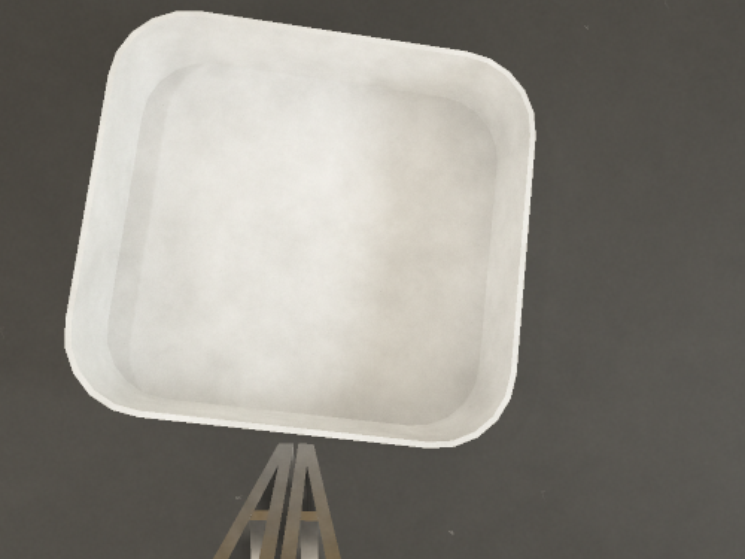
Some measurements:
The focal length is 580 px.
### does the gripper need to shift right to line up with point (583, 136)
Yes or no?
Yes

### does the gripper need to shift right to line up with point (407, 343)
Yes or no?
Yes

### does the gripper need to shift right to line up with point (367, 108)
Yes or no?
Yes

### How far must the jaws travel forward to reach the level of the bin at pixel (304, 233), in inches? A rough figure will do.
About 12 in, forward only.

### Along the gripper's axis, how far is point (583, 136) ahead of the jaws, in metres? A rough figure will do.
Roughly 0.35 m ahead of the tips.

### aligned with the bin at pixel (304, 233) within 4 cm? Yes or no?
Yes

